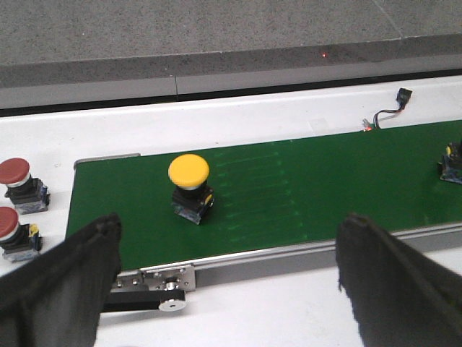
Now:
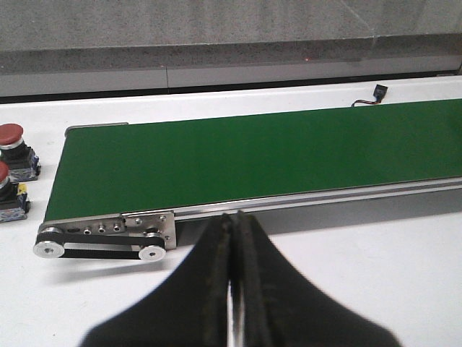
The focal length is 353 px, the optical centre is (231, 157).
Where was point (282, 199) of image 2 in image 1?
[307, 248]
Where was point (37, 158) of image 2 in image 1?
[45, 188]
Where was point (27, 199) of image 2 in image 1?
[39, 236]
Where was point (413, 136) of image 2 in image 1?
[445, 167]
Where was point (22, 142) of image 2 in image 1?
[29, 177]
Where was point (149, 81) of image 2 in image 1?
[157, 89]
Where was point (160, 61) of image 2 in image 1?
[169, 71]
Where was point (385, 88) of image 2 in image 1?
[410, 92]
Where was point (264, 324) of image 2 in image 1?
on the gripper
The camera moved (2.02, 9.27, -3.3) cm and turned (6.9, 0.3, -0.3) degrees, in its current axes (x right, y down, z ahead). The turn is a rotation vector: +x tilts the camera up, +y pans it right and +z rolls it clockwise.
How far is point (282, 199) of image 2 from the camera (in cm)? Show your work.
Match in image 1: (307, 248)
Lens distortion: small
Corrected for the turn = (307, 248) rotated by (-6.9, -0.3, 0.3) degrees = (307, 295)
Shift in y = 295 - 199 = 96 px
Pixels from centre = 295 - 157 = 138 px
Depth = (focal length * move down - pixels from centre * move ahead) / shift = (353 * 9.27 - 138 * (-3.3)) / 96 = (3272.31 - (-455.4)) / 96 = 3727.71 / 96 = 38.8 cm
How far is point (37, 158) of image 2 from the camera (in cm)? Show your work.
Match in image 1: (45, 188)
Lens distortion: small
Corrected for the turn = (45, 188) rotated by (-6.9, -0.3, 0.3) degrees = (39, 231)
Shift in y = 231 - 158 = 73 px
Pixels from centre = 231 - 157 = 74 px
Depth = (focal length * move down - pixels from centre * move ahead) / shift = (353 * 9.27 - 74 * (-3.3)) / 73 = (3272.31 - (-244.2)) / 73 = 3516.51 / 73 = 48.2 cm
